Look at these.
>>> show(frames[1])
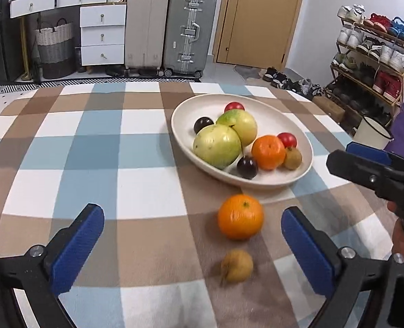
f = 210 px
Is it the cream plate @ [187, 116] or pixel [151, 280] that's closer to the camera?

pixel [151, 280]

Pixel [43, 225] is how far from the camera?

0.149 m

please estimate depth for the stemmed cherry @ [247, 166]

0.223 m

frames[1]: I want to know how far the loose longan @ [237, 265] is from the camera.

0.143 m

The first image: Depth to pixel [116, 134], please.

0.261 m

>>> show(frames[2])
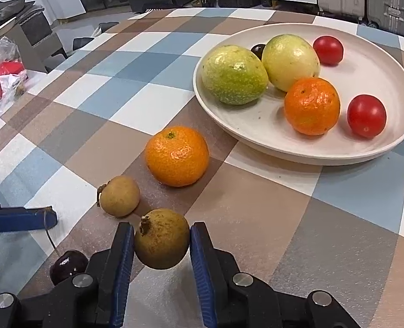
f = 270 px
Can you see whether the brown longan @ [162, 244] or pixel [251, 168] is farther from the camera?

pixel [251, 168]

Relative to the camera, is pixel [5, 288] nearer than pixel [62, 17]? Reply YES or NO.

YES

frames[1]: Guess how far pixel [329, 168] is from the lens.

0.136 m

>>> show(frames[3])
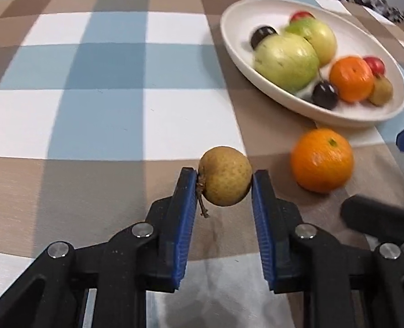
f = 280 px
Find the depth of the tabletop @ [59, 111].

0.181 m

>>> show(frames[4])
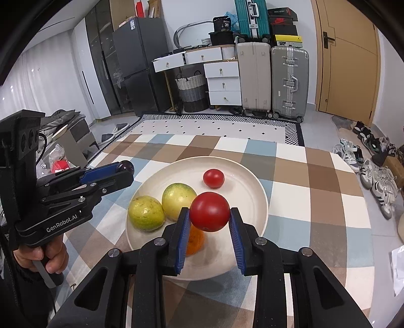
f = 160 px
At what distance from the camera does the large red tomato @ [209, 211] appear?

0.105 m

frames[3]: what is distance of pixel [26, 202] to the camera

0.141 m

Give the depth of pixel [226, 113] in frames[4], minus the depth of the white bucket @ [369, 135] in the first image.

0.626 m

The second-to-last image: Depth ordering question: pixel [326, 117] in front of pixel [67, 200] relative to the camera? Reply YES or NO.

NO

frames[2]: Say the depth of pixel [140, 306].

0.129 m

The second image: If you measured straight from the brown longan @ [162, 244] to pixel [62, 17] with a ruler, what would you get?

3.626 m

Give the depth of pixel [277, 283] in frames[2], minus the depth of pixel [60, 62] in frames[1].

-1.105 m

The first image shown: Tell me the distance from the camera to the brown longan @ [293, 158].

0.245 m

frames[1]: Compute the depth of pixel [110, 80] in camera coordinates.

1.362 m

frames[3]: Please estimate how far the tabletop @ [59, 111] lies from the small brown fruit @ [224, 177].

0.136 m

